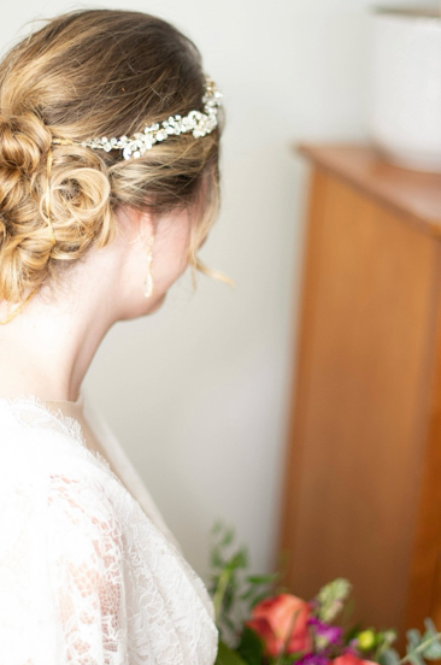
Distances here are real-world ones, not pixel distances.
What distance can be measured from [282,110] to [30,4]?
49 centimetres

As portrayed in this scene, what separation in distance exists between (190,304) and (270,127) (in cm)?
36

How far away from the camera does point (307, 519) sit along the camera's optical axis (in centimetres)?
183

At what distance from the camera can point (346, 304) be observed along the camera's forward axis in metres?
1.63

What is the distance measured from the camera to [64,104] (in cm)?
88

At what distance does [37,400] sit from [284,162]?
3.45 feet

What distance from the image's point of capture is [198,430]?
189cm

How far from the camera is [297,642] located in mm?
1073

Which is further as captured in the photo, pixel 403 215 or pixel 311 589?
pixel 311 589

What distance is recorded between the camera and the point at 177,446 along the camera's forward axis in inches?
74.0

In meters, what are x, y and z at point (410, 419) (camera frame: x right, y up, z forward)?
(0.28, -0.13, 1.39)

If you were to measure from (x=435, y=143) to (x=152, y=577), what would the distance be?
0.93 metres

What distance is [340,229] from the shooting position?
1.64 meters

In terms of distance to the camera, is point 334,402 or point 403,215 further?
point 334,402

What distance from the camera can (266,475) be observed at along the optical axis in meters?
1.97

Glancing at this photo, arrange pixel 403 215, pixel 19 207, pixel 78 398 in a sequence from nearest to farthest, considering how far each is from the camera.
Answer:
1. pixel 19 207
2. pixel 78 398
3. pixel 403 215

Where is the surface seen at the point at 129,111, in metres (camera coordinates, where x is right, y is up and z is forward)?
(-0.09, 0.21, 0.89)

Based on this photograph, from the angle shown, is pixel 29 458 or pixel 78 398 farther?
pixel 78 398

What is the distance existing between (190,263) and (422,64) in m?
0.67

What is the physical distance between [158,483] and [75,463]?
1.11 m

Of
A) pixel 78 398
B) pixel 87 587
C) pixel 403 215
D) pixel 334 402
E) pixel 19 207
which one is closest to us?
pixel 87 587

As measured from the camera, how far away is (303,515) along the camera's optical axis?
1.86 meters

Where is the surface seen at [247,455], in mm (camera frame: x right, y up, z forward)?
(56, -255, 1943)
